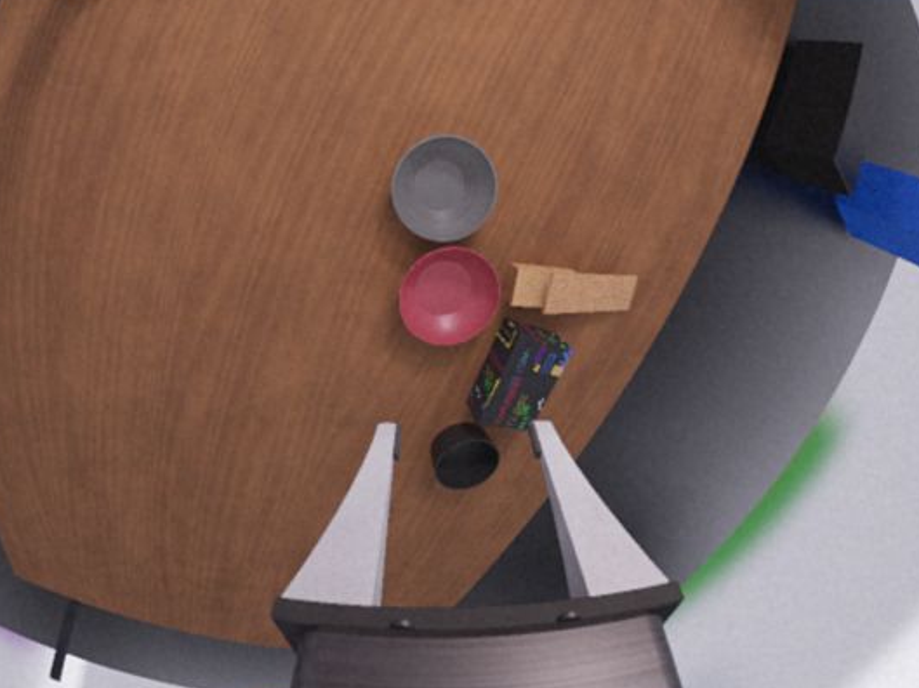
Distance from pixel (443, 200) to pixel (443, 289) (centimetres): 11 centimeters
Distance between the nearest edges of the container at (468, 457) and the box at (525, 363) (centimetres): 3 centimeters
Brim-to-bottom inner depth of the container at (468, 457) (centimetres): 4 centimeters
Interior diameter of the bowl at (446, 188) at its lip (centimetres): 11 centimeters
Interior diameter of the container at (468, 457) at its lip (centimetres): 9 centimeters
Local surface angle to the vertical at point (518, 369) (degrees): 90°
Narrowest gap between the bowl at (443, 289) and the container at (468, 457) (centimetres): 14 centimeters
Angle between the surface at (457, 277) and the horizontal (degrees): 1°
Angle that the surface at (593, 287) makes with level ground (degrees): 12°
